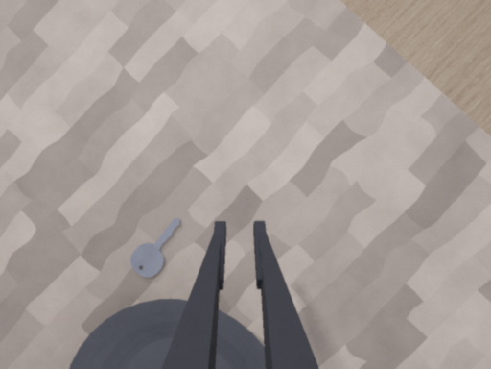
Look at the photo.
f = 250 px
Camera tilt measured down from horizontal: 87°
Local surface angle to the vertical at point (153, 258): 90°
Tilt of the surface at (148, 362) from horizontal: 0°
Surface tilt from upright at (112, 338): 68°
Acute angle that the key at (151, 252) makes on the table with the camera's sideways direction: 52°
